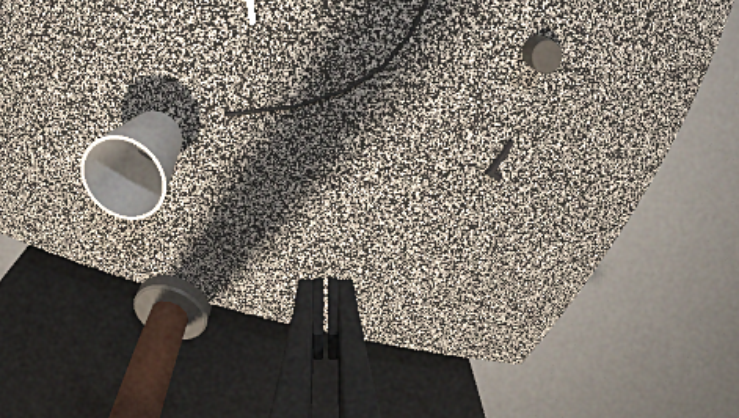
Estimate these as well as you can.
depth at the hex key at pixel (498, 162):
41.6cm
viewer distance to the spot at (207, 354):
56.5cm
true distance the cup at pixel (131, 168) to the hex key at pixel (498, 162):
34.1cm
the cylinder at pixel (542, 54)/the spot at (85, 316) farther from lens:
The spot at (85, 316)
camera depth of the cup at pixel (131, 168):
36.2cm
farther object (the spot at (341, 21) | the spot at (313, 189)):
The spot at (313, 189)
the spot at (353, 231) depth (from camera):
45.1cm
the spot at (21, 385) distance from viewpoint:
39.0cm
